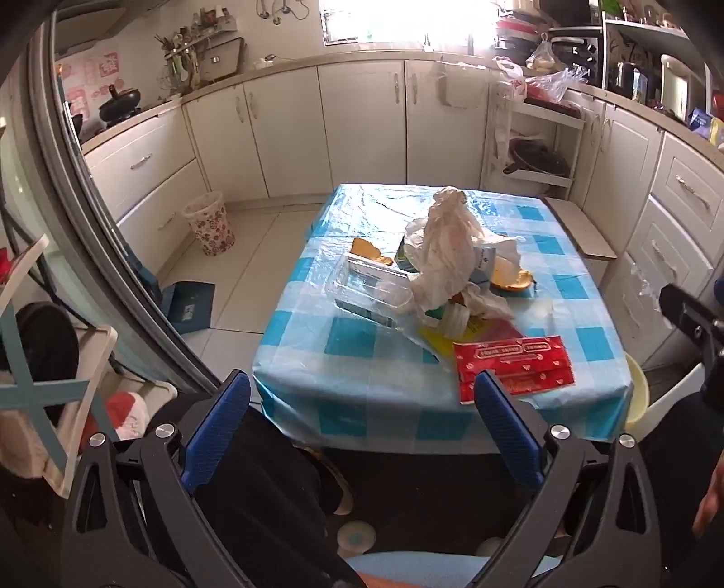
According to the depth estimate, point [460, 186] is 119 cm from the camera.
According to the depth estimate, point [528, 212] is 49 cm from the camera.
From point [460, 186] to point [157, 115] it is 153 cm.
